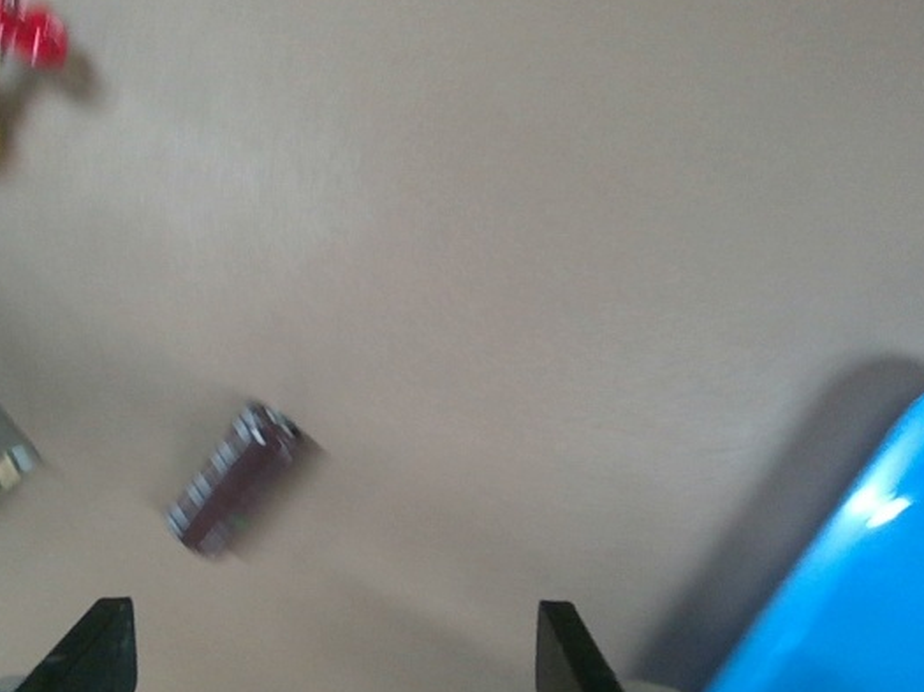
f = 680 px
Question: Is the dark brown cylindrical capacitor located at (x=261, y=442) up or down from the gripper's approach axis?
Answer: Up.

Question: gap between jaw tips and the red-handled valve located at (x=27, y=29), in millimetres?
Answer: Approximately 254 mm.

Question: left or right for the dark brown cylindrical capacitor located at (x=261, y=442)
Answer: Left.

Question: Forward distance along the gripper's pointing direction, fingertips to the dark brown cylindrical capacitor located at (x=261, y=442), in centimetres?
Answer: Approximately 11.1 cm.

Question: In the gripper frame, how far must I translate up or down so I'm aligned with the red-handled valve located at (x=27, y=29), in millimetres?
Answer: Up by 189 mm.

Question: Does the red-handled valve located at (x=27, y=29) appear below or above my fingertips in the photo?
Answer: Above.

